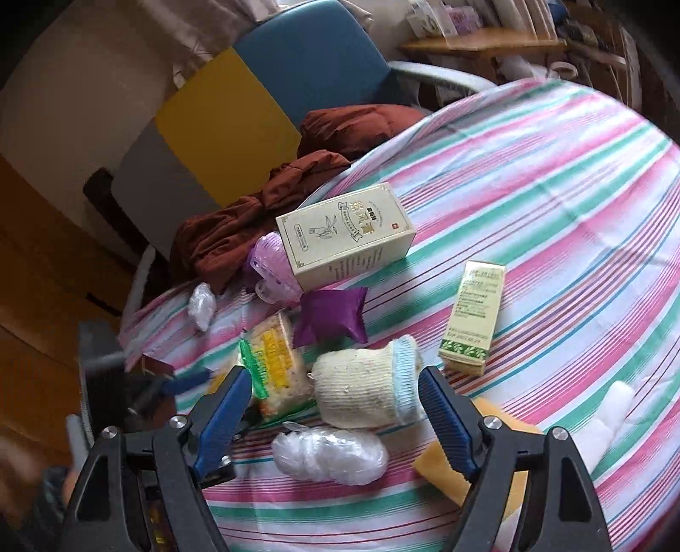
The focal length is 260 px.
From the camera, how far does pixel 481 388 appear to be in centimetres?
14.7

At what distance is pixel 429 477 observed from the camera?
0.111 meters

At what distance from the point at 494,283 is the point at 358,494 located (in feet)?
0.562

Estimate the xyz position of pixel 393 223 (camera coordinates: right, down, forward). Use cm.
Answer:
(4.4, -5.5, 18.6)

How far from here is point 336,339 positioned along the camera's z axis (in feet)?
0.727

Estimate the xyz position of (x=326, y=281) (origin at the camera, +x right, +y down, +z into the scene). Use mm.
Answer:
(-6, -13, 215)

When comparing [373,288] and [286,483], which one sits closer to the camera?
[286,483]

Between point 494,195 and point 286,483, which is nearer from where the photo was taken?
point 286,483

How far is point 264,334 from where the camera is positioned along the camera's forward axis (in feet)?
0.783

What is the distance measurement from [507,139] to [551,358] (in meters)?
0.267

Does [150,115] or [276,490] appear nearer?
[276,490]

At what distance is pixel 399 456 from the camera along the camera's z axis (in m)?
0.150

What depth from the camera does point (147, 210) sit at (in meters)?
0.801

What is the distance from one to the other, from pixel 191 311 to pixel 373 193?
0.832 feet

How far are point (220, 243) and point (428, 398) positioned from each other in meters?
0.325

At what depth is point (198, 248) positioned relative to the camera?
0.333 metres

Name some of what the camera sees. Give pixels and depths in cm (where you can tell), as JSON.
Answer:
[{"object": "crumpled clear plastic wad", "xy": [332, 454]}, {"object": "cream knitted pouch", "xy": [365, 390], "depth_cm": 14.7}, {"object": "small green box", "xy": [472, 314], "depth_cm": 14.6}, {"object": "cream carton", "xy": [344, 234], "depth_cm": 18.6}, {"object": "purple pouch", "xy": [332, 314], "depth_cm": 20.5}]

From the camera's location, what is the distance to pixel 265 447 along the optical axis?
19.9 cm
